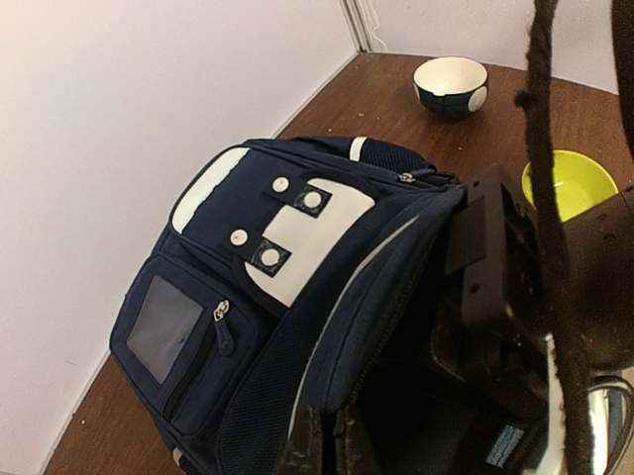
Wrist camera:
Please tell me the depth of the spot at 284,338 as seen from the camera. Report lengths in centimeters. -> Roughly 21.7cm
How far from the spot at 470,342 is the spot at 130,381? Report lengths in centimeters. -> Roughly 28.1cm
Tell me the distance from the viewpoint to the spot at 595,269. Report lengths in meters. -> Roughly 0.073m
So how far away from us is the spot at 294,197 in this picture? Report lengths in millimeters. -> Roughly 275mm
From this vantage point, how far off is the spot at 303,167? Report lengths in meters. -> Roughly 0.294m
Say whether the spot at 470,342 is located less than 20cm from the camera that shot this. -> Yes
